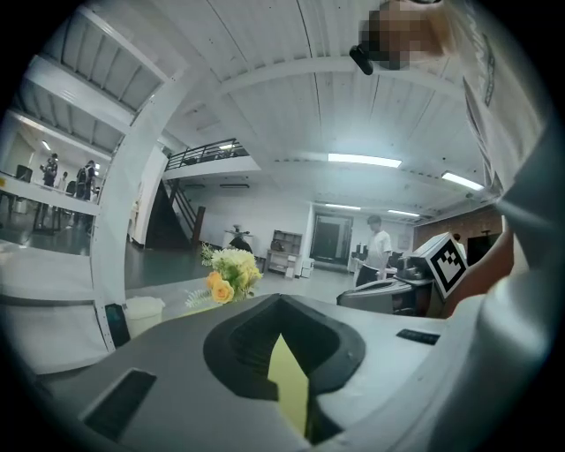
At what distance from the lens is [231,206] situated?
4727 millimetres

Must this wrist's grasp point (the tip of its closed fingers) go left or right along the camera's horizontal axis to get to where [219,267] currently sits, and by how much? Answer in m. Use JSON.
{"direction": "left", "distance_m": 0.144}

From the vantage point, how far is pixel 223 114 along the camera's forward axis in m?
1.548

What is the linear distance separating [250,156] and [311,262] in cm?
364.0

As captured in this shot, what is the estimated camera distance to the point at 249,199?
15.018 feet

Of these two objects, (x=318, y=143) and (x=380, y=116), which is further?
(x=318, y=143)

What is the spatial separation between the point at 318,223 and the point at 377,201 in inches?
116.93

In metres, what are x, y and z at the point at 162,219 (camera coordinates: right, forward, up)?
(-3.539, 3.148, 0.164)

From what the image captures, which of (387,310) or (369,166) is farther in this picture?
(369,166)

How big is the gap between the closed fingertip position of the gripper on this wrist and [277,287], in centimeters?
308.7

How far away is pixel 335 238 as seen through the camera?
621.6 cm

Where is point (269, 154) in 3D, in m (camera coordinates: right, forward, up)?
(-0.301, 2.836, 1.630)

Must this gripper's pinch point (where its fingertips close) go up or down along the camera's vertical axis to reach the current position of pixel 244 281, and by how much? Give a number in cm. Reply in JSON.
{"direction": "down", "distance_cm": 7.3}

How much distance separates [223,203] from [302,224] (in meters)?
3.097

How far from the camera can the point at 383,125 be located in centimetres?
142.1

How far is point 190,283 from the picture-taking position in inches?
60.19

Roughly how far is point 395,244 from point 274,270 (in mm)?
5713

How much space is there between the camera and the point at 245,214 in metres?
4.513

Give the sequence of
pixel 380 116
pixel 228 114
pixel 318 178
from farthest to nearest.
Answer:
pixel 318 178 → pixel 228 114 → pixel 380 116

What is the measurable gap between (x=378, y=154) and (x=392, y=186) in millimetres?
1511

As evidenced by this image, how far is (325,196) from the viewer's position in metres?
4.755

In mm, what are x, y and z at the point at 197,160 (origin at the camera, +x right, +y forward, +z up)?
(-3528, 4629, 2676)

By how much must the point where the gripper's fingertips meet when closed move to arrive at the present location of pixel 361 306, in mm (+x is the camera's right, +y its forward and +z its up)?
(100, 40, -59)

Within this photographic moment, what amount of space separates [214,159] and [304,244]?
14.403ft

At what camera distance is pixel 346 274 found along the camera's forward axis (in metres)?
4.986

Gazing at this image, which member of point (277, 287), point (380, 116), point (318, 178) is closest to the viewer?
point (380, 116)

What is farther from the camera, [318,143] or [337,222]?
[337,222]
